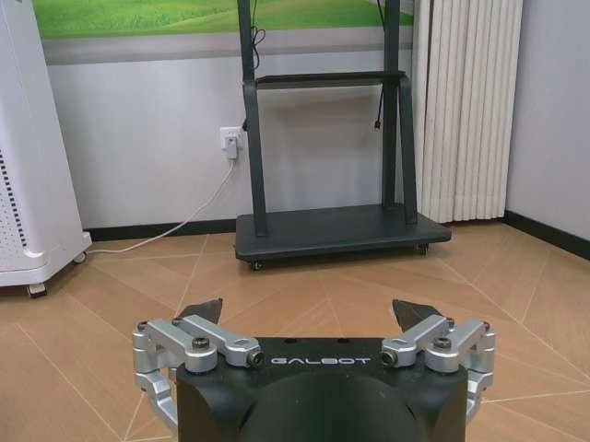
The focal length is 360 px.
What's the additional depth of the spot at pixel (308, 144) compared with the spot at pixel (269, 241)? approx. 0.31 meters
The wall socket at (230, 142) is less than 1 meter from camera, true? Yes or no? no
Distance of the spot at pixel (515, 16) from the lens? approx. 1.26 meters
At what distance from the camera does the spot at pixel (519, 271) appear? approx. 1.07 meters
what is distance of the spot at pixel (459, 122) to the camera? approx. 1.36 meters
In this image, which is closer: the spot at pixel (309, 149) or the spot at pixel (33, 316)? the spot at pixel (33, 316)
